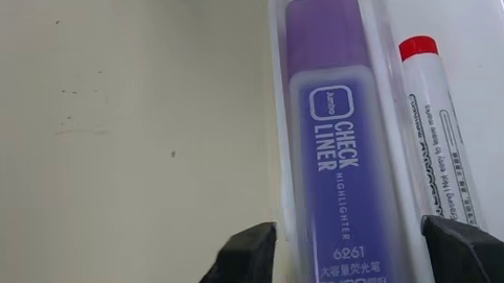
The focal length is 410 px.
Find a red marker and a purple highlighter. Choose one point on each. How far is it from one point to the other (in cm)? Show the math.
Red marker: at (437, 170), depth ~ 11.9 cm
Purple highlighter: at (338, 217), depth ~ 10.1 cm
Offset across the image ~ 3.2 cm
Depth offset = 11.9 - 10.1 = 1.8 cm
Straight-line distance = sqrt(offset across the image**2 + depth offset**2) = sqrt(3.2**2 + 1.8**2) = 3.7 cm
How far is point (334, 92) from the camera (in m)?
0.116
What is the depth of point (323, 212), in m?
0.103
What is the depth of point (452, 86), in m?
0.137
